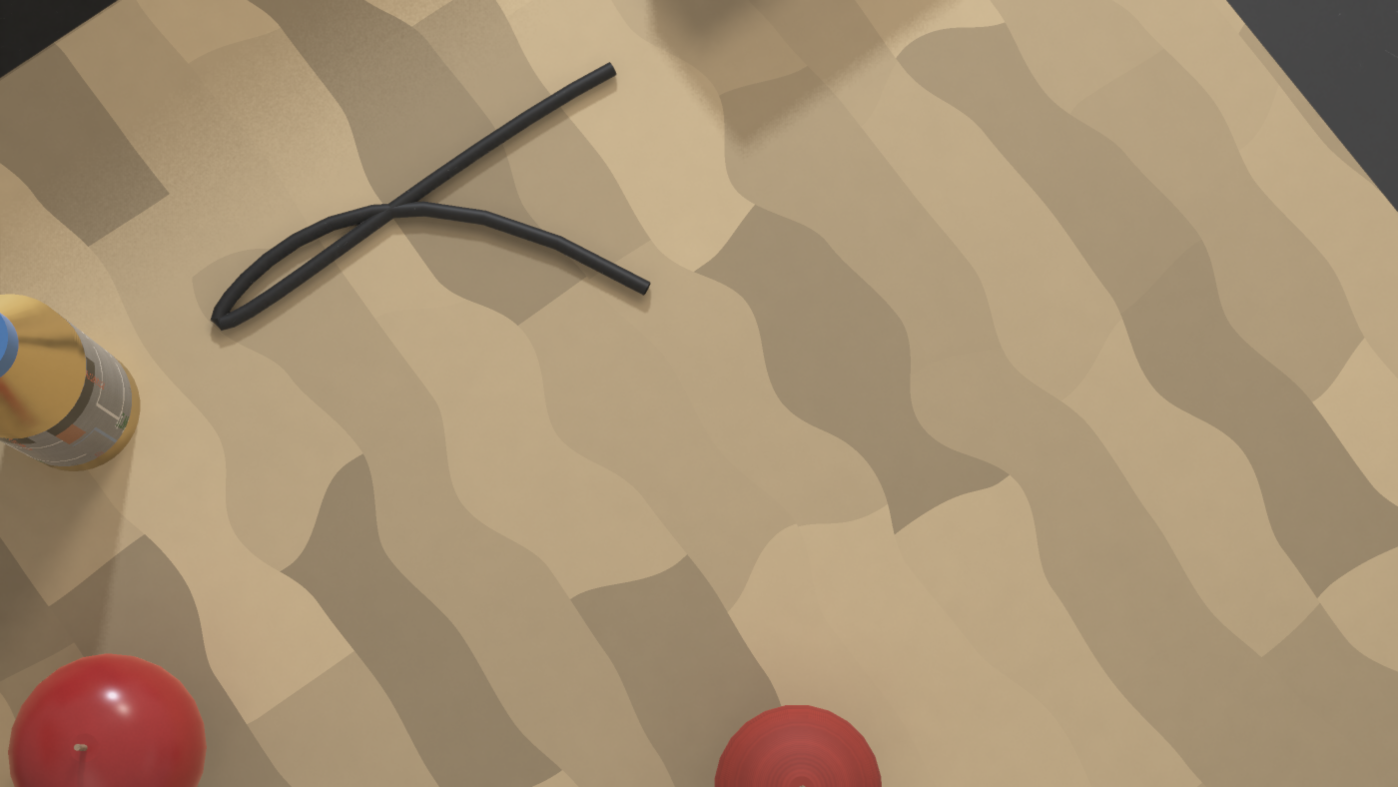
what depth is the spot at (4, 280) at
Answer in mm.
973 mm
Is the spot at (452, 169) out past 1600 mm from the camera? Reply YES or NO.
NO
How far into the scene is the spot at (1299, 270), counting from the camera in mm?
976 mm
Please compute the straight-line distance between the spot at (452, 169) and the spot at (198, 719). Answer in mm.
268 mm
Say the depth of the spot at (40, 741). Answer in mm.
866 mm
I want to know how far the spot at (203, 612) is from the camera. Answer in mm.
945 mm
